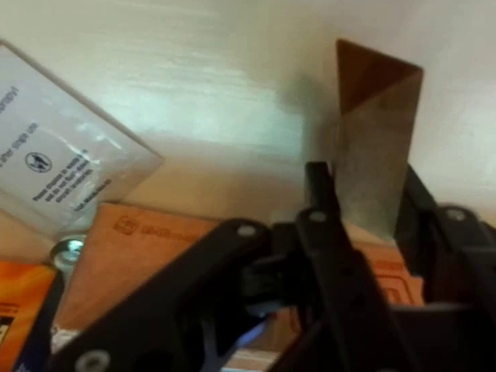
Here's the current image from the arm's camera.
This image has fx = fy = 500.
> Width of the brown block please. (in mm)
22
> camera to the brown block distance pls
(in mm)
134
